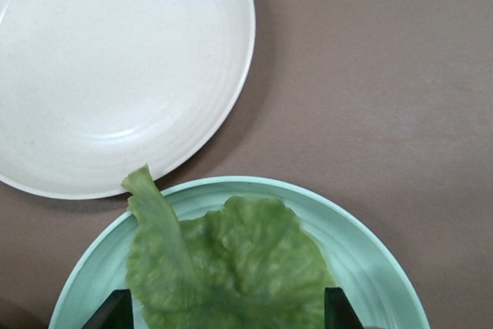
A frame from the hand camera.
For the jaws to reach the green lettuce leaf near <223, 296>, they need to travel 0 centimeters to the left, 1 centimeter down and 3 centimeters forward.
